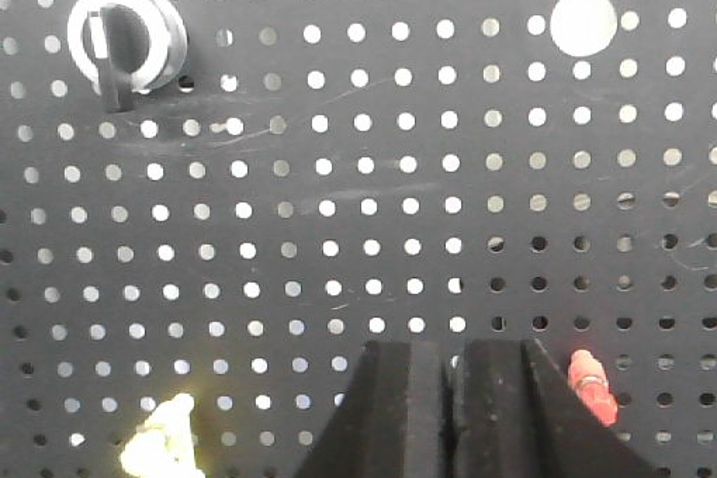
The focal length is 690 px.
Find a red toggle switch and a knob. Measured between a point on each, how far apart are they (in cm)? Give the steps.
Red toggle switch: at (592, 387), depth ≈ 25.2 cm
Knob: at (124, 35), depth ≈ 25.0 cm
Gap across the image ≈ 21.0 cm
Depth gap = 25.2 − 25.0 = 0.2 cm
Total distance = √(gap across the image² + depth gap²) = √(21.0² + 0.2²) = 21.0 cm
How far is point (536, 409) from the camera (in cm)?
9.3
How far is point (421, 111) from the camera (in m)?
0.263
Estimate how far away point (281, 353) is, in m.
0.285
